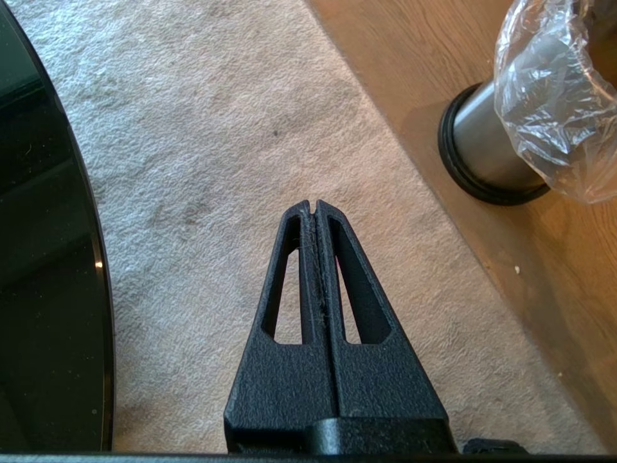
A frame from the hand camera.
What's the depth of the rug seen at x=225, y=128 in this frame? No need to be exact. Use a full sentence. The rug seen at x=225, y=128 lies at roughly 73 cm from the camera.
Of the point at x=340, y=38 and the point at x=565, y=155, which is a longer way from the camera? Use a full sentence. Checking the point at x=340, y=38 against the point at x=565, y=155, the farther from the camera turns out to be the point at x=340, y=38.
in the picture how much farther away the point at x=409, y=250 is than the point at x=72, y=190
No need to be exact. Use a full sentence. The range offset of the point at x=409, y=250 beyond the point at x=72, y=190 is 48 cm.
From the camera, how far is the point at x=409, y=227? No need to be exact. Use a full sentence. In camera coordinates, the point at x=409, y=227 has a depth of 73 cm.
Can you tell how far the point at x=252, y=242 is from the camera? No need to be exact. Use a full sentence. From where the picture was taken, the point at x=252, y=242 is about 69 cm away.
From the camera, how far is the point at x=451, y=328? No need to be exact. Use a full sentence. The camera is separated from the point at x=451, y=328 by 70 cm.
